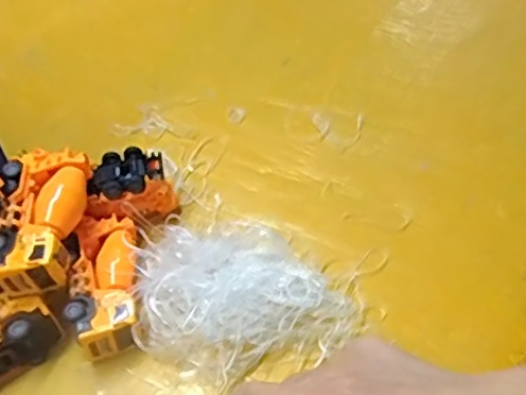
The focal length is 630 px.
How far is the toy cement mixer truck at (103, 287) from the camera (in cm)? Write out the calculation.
Edge pixels: (105, 218), (104, 358)
Physical size ≈ 9.9 cm
Size in pixels = √((105 − 104)² + (358 − 218)²) = 140 px
Depth = focal length × physical size / size in pixels = 630 × 9.9 / 140 = 44.5 cm
